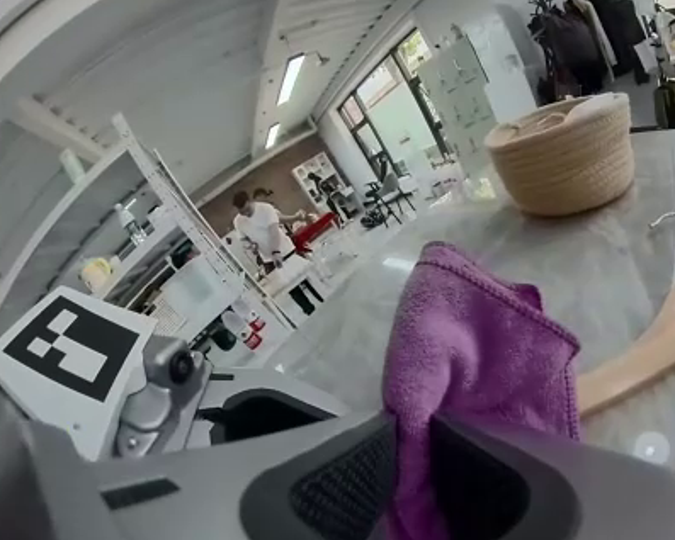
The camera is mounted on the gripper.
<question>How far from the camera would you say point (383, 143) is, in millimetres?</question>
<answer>Around 4909 millimeters.</answer>
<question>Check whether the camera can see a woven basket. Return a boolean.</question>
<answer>True</answer>
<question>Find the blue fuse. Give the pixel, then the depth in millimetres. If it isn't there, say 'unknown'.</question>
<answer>unknown</answer>
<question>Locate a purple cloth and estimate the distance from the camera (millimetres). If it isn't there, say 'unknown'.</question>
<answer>(480, 354), 90 millimeters</answer>
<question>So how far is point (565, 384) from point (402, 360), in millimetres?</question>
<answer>Around 73 millimeters.</answer>
